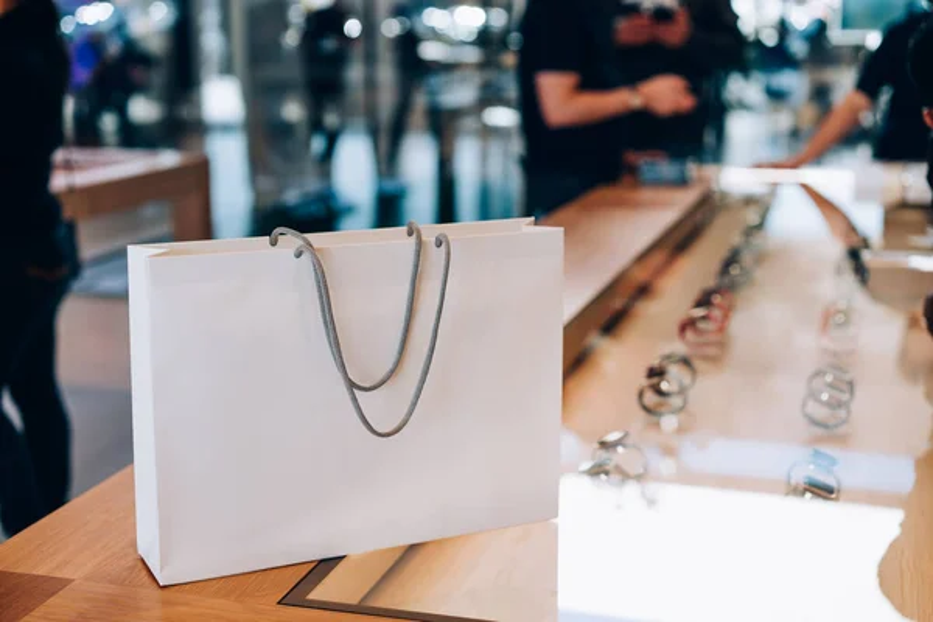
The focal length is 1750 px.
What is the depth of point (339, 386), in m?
1.61
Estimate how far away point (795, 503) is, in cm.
179.5
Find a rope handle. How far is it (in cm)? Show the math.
Position in the image: (405, 331)
Opposite edges: (300, 234), (408, 423)
Size in pixels = √((408 - 300)² + (423 - 234)²) = 218 px
True size ≈ 19.7 cm
Distance from the camera = focal length · true size / size in pixels = 1750 · 19.7 / 218 = 158.1 cm
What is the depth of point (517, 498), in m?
1.70
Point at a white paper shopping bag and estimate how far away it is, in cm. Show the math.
Position in the image: (341, 391)
Opposite edges: (136, 440), (559, 341)
Size in pixels = √((559 - 136)² + (440 - 341)²) = 434 px
True size ≈ 40.2 cm
Distance from the camera = focal length · true size / size in pixels = 1750 · 40.2 / 434 = 162.1 cm
